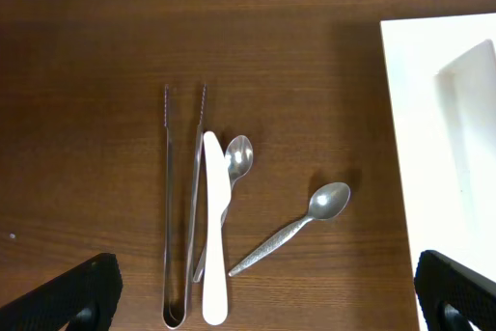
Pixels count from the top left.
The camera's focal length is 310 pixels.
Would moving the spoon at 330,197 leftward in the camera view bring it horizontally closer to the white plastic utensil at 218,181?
yes
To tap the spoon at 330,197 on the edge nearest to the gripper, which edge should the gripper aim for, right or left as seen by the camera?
left
